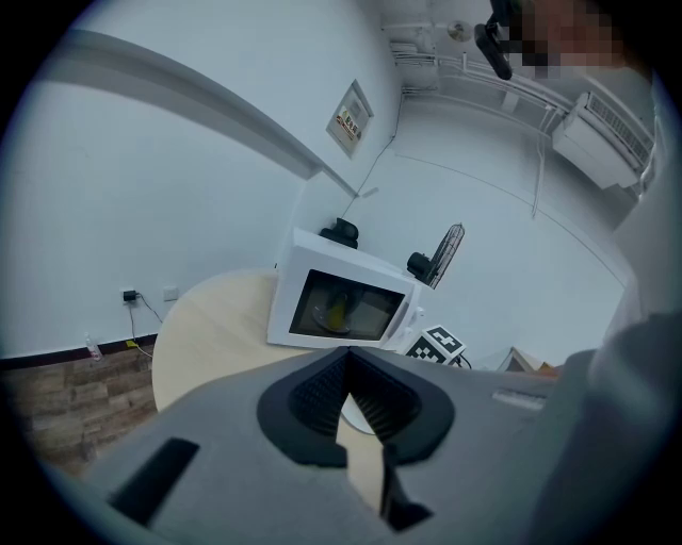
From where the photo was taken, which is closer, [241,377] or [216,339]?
[241,377]

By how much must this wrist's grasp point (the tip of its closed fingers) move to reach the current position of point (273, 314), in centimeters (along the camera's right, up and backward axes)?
(-16.2, -4.3, -21.1)

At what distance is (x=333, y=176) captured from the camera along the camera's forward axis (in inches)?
51.25

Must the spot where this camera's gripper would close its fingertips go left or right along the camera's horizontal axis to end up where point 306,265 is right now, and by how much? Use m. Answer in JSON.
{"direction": "left", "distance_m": 0.083}

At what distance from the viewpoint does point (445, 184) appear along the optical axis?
1395 mm

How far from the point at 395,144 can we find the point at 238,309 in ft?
7.169

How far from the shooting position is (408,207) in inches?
61.88

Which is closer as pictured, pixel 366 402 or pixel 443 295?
pixel 366 402

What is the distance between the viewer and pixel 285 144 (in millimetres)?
888

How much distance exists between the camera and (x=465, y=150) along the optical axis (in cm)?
126.2

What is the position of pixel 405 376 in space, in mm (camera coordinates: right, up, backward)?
(27, -48, -62)

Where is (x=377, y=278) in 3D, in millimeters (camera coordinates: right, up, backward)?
(75, -20, -366)

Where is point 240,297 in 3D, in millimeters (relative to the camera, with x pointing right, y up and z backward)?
(-333, -89, -455)

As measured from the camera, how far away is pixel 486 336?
126.1cm

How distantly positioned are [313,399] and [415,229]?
1729 millimetres

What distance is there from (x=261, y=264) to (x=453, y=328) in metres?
1.915

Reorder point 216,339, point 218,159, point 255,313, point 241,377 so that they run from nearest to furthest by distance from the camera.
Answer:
point 241,377
point 216,339
point 255,313
point 218,159

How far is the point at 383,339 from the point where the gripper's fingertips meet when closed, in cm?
39.8

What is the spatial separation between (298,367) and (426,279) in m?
1.161

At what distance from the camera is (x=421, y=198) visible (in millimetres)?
1512

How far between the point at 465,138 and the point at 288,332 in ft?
7.696

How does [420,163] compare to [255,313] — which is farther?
[420,163]

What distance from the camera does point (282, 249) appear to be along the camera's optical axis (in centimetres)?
136.8

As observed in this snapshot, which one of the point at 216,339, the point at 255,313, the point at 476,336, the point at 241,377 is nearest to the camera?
the point at 241,377

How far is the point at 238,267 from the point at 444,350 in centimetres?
127.5

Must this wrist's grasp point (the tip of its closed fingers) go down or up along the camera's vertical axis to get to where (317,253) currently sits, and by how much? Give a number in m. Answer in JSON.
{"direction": "up", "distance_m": 0.083}

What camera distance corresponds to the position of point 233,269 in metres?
1.035
